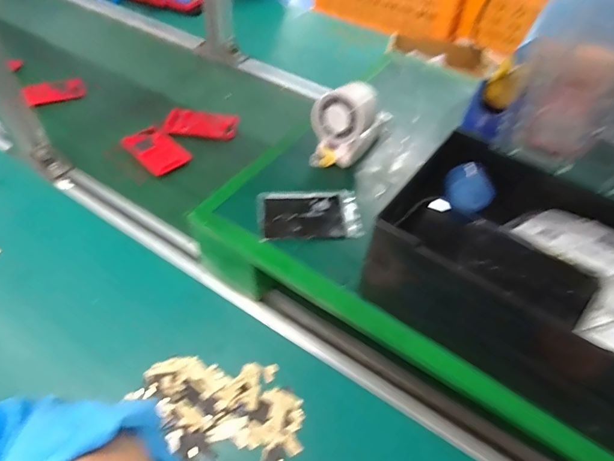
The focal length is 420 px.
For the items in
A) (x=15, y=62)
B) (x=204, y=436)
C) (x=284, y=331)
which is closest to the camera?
(x=204, y=436)

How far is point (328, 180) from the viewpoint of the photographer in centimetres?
52.8

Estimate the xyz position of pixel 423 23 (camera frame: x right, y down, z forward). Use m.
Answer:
(0.470, -0.836, 1.713)

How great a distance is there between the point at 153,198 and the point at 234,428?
0.380 metres

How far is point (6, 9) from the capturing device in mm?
1064

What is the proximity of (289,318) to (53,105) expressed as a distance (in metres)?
0.595

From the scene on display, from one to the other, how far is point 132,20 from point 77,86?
30.3cm

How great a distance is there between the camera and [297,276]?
1.423 feet

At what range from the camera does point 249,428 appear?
16.92 inches

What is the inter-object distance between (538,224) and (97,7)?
1.122 m

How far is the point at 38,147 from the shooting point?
0.626 metres

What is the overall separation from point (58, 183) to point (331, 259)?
462 mm

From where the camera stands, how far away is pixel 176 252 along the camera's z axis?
56.2cm

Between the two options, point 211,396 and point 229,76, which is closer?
point 211,396

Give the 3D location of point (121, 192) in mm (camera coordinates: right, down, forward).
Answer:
(-295, -60, 666)

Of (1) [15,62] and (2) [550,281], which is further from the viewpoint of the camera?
(1) [15,62]

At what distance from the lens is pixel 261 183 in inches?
20.06

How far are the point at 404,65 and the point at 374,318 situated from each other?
1.575ft

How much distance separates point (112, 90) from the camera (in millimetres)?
821

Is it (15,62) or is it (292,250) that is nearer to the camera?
(292,250)

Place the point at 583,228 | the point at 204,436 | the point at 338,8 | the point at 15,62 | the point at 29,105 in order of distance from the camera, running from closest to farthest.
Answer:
the point at 583,228
the point at 204,436
the point at 29,105
the point at 15,62
the point at 338,8

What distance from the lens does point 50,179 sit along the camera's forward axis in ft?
2.099

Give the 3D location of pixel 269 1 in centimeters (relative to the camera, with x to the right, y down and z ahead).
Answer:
(-10.6, -63.6, 117.0)
